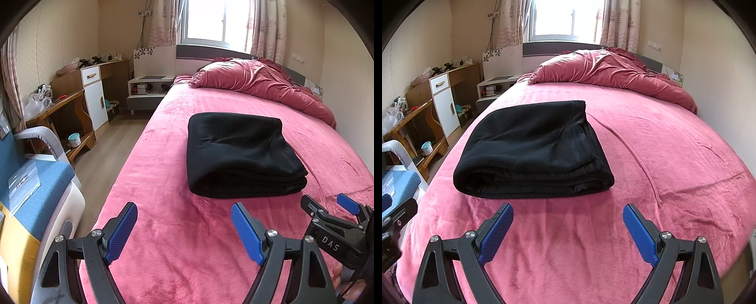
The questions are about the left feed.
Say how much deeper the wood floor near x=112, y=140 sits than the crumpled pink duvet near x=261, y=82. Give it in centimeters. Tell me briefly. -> Something like 36.6 cm.
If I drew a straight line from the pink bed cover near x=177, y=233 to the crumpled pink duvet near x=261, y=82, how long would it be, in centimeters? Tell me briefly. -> 122.9 cm or so.
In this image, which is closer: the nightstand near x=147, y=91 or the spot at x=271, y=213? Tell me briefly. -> the spot at x=271, y=213
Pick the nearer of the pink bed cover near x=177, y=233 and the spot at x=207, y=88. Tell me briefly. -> Should be the pink bed cover near x=177, y=233.
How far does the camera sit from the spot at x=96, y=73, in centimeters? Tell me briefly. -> Maybe 101.8 cm.
